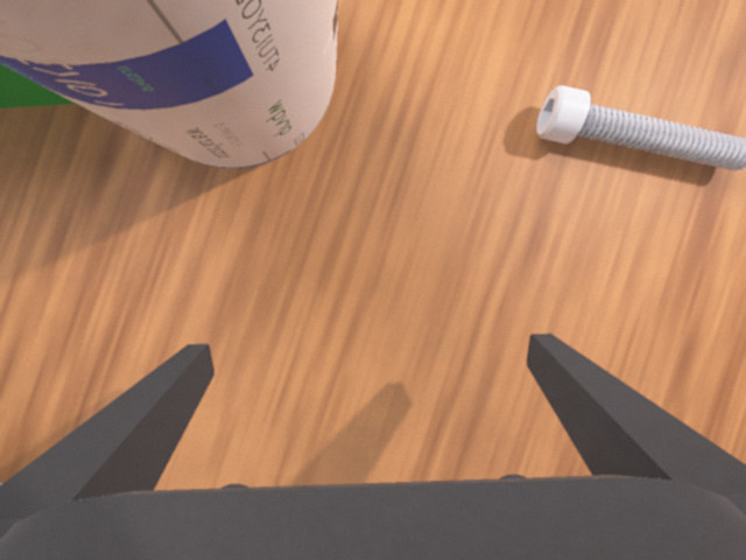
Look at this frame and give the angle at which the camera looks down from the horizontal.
88°
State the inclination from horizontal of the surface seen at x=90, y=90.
86°
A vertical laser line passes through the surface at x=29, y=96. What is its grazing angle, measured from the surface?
0°
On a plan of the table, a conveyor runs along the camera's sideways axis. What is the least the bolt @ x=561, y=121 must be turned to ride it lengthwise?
12°
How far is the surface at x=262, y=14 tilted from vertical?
4°
